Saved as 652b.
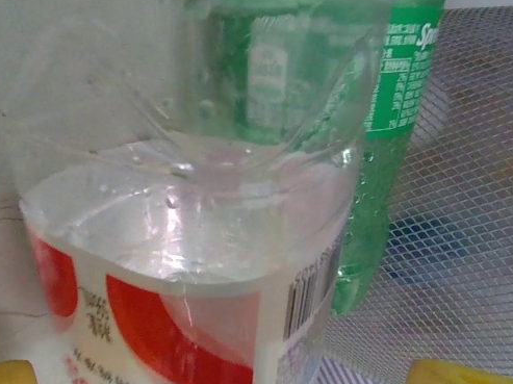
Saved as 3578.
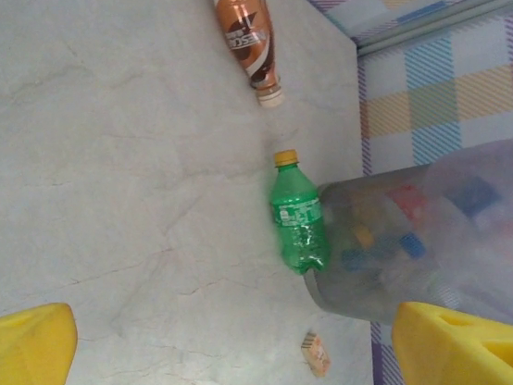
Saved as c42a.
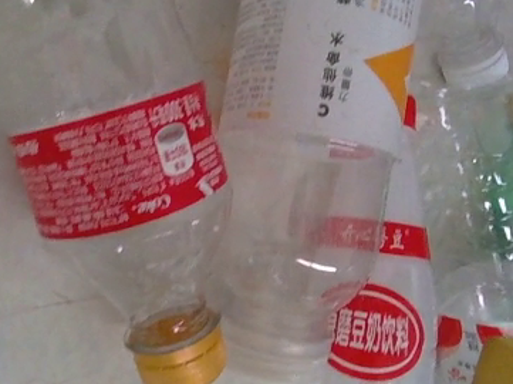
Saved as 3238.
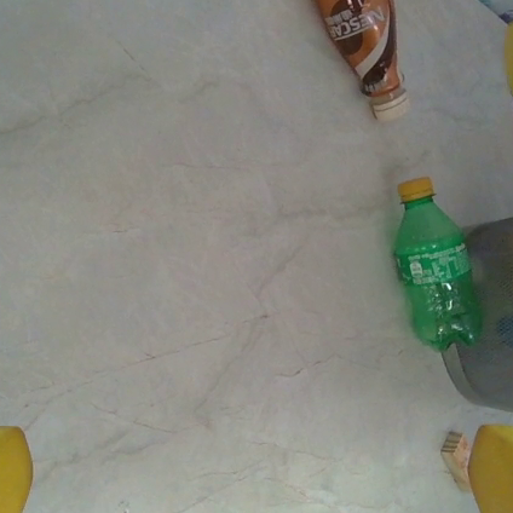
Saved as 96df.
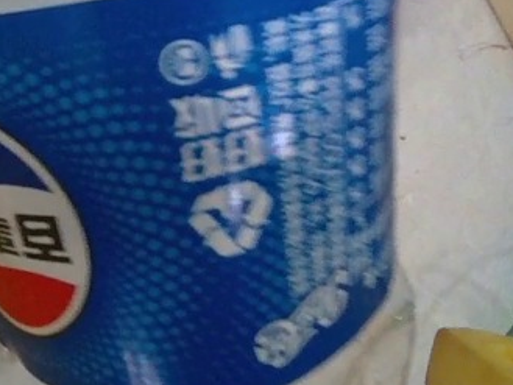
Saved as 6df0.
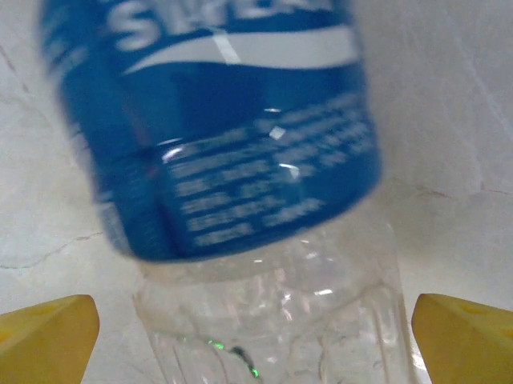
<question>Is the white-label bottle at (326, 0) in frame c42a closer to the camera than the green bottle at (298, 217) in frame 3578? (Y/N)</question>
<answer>Y</answer>
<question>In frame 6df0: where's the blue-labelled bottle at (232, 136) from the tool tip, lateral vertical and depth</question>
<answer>0.7 centimetres left, 4.5 centimetres up, 2.7 centimetres forward</answer>
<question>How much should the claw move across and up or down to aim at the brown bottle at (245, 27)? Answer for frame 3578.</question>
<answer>1.8 centimetres right, 5.3 centimetres up</answer>
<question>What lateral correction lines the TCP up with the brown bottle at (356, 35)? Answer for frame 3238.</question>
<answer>9.4 centimetres right</answer>
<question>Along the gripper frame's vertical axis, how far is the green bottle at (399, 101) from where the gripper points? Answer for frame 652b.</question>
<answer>5.6 centimetres up</answer>
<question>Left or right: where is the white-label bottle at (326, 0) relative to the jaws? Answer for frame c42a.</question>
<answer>right</answer>
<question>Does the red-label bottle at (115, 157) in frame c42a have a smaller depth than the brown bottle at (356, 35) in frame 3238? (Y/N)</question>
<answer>Y</answer>
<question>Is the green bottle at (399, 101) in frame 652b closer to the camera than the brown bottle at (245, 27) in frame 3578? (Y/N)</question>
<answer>Y</answer>
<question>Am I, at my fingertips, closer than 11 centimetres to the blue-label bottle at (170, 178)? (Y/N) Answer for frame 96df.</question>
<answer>Y</answer>
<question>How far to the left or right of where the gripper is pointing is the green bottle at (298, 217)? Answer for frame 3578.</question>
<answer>8.4 centimetres right</answer>
